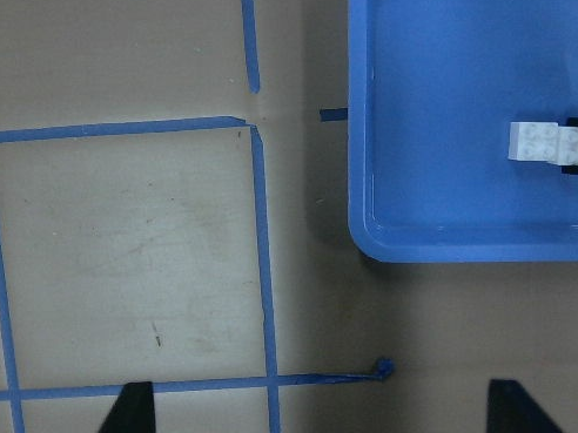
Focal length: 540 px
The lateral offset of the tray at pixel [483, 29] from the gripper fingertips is 16 cm right.
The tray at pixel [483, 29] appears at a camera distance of 46 cm.
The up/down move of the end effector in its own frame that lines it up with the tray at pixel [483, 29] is 16 cm up.
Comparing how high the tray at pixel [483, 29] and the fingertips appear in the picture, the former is higher.
